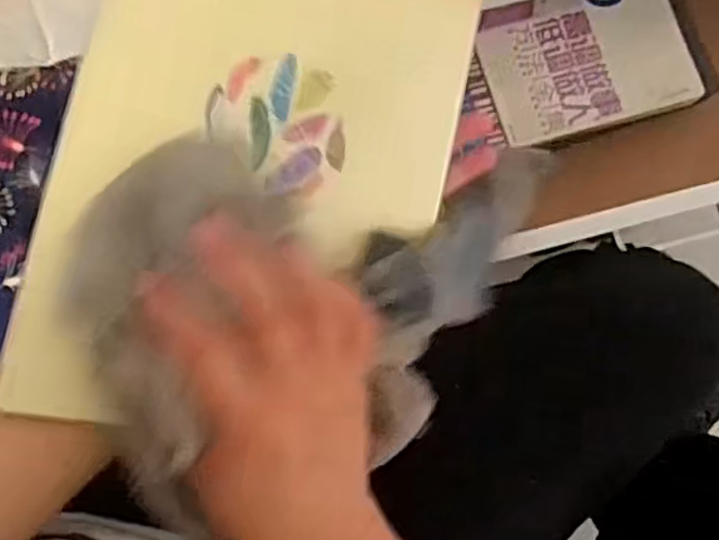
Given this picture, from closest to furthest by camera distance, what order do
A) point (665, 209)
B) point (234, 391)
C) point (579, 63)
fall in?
point (234, 391) → point (665, 209) → point (579, 63)

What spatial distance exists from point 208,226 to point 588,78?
383 millimetres

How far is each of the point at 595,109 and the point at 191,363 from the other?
0.41 m

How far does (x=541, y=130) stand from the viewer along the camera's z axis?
551mm

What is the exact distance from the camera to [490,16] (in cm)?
56.1

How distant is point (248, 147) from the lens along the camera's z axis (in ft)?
1.10

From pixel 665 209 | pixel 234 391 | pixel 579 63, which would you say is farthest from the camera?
pixel 579 63

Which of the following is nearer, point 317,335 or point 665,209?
point 317,335

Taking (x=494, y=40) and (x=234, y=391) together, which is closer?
(x=234, y=391)

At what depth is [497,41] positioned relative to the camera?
56.1cm

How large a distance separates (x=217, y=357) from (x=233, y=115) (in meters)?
0.12

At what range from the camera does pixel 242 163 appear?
33.5 centimetres

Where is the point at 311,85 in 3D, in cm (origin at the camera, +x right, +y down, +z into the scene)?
(-2.4, -9.2, 34.3)

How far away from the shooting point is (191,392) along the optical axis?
28.6 cm

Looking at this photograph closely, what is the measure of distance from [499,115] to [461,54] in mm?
196

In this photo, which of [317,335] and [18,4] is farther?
[18,4]

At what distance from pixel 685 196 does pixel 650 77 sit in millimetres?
133

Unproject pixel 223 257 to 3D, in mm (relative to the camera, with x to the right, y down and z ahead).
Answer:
(-56, -6, 296)

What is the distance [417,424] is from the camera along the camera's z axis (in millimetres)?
353

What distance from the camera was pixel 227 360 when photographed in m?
0.29

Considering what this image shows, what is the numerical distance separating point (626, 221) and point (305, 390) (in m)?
0.29

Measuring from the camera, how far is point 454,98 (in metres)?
0.37

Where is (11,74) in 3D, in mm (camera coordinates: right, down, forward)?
(-256, -145, 513)
